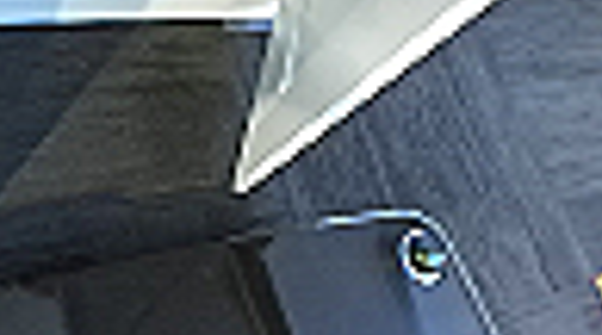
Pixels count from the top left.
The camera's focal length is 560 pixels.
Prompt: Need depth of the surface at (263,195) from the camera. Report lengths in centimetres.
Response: 88.7 cm.

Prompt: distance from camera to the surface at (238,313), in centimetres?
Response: I'd say 54.6 cm.

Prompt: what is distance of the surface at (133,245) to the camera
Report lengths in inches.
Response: Its depth is about 29.5 in.

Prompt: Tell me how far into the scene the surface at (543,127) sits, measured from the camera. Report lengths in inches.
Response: It's roughly 51.0 in from the lens.

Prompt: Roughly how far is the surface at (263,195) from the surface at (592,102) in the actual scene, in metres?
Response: Roughly 0.933 m.

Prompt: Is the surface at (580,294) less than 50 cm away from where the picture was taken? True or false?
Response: false

